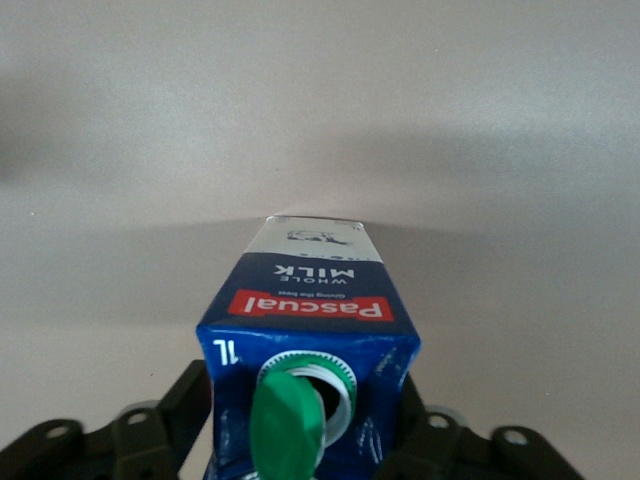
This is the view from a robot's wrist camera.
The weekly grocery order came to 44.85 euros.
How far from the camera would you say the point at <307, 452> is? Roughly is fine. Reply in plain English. Judging by eye, the point at <307, 452> is 4 inches from the camera.
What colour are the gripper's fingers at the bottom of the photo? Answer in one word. Black
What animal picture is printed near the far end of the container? There is a small drawing of what looks like a cow.
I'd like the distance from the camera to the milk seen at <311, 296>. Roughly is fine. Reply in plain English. The distance between the lens and the milk seen at <311, 296> is 6 inches.
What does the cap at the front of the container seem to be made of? Plastic
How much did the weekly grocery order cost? The weekly grocery order cost 44.85 euros.
